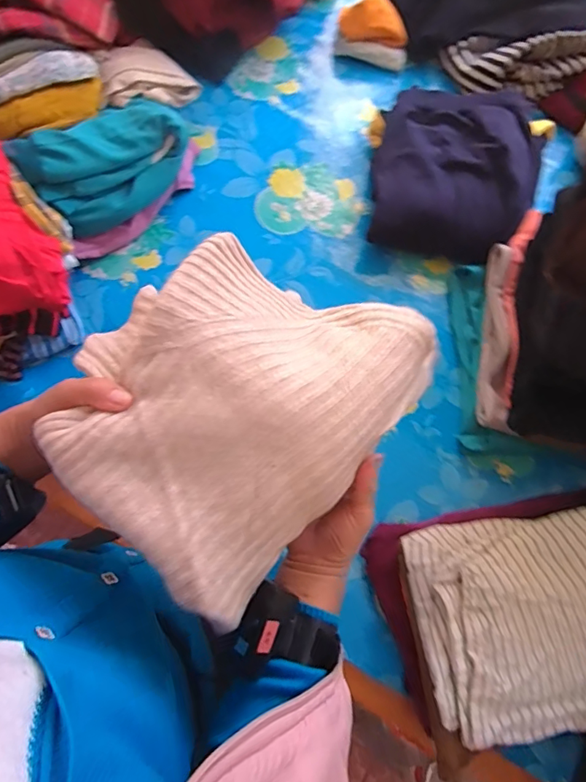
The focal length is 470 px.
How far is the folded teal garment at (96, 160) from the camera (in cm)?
79.4
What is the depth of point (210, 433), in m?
0.332
